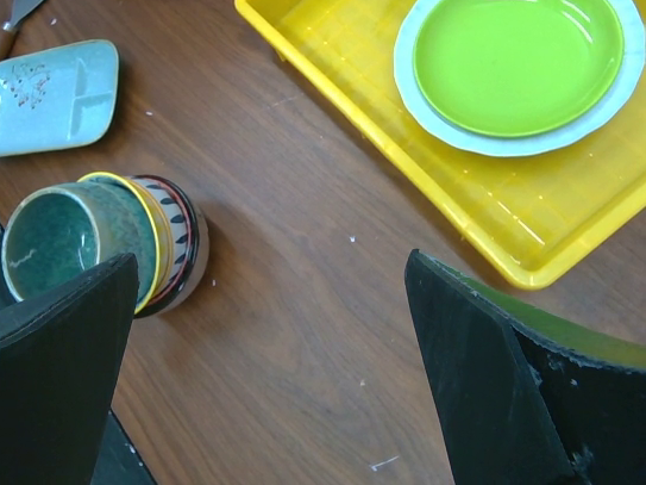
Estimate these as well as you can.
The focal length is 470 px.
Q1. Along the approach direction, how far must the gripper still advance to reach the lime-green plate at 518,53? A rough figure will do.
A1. 26 cm along the approach axis.

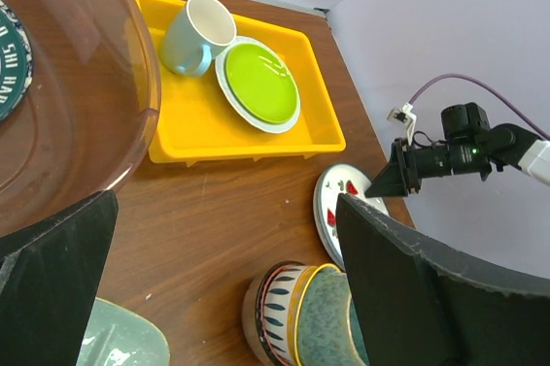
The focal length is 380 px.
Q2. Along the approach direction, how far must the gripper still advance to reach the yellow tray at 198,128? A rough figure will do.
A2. 30 cm along the approach axis.

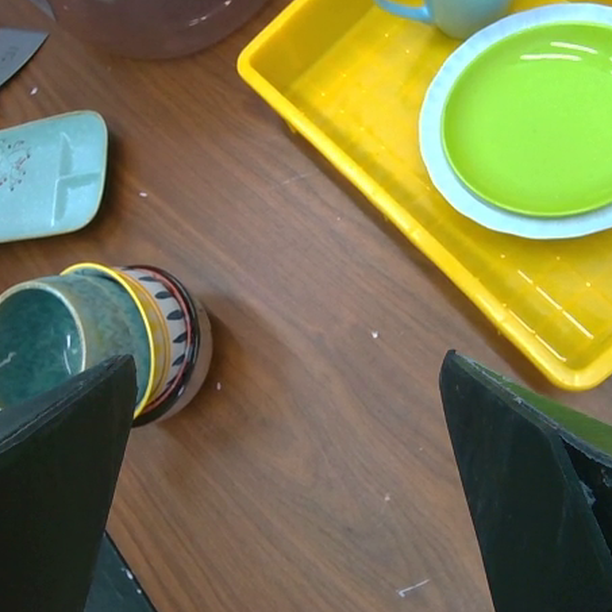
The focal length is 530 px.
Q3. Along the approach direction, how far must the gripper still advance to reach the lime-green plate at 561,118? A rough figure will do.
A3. 26 cm along the approach axis.

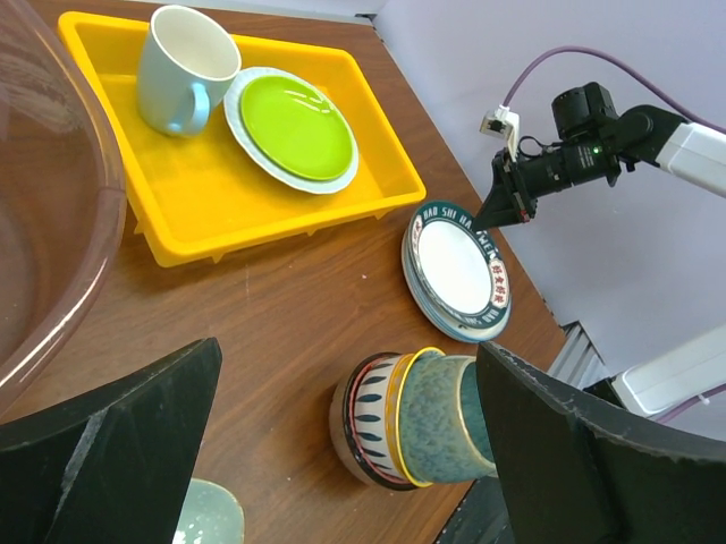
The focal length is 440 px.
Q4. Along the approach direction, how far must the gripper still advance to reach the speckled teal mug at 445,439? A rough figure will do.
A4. 5 cm along the approach axis.

